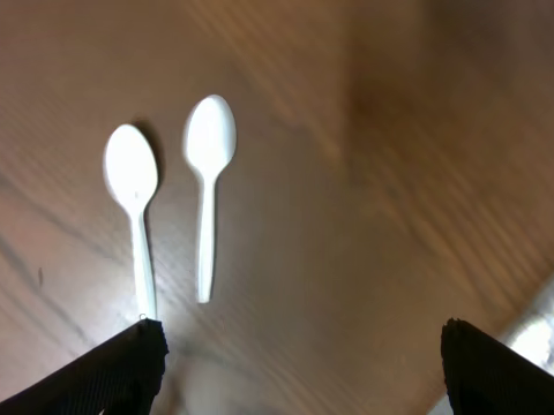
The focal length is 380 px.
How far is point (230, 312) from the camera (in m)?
0.32
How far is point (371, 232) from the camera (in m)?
0.32
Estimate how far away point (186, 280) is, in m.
0.31
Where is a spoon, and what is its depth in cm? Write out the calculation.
Location: (210, 125)
Endpoints: (210, 96), (210, 300)
Size in pixels = 300 − 96 = 204 px
Physical size ≈ 16.7 cm
Depth = focal length × physical size / size in pixels = 380 × 16.7 / 204 = 31.1 cm
